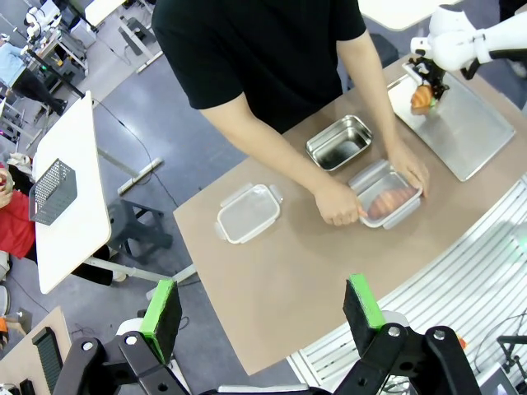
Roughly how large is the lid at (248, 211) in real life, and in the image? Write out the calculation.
Actual span ≈ 22.9 cm
Edges: (218, 234), (278, 190)
Apparent span = sqrt((278 - 218)^2 + (234 - 190)^2) = 74 px
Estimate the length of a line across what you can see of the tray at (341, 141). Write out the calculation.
Actual span ≈ 12.0 cm
Edges: (328, 126), (350, 159)
Apparent span = sqrt((350 - 328)^2 + (159 - 126)^2) = 40 px
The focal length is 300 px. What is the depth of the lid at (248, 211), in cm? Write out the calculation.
Distance = focal length * actual span / apparent span = 300 * 22.9 / 74 = 92.8 cm
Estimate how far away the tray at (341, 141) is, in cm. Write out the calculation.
Distance = focal length * actual span / apparent span = 300 * 12.0 / 40 = 90.0 cm
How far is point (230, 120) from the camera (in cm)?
66.8
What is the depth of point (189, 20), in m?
0.524
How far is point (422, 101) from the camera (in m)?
0.809
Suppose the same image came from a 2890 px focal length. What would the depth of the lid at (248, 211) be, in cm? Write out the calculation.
Distance = focal length * actual span / apparent span = 2890 * 22.9 / 74 = 894.3 cm
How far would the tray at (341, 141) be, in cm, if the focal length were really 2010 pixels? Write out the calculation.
Distance = focal length * actual span / apparent span = 2010 * 12.0 / 40 = 603.0 cm
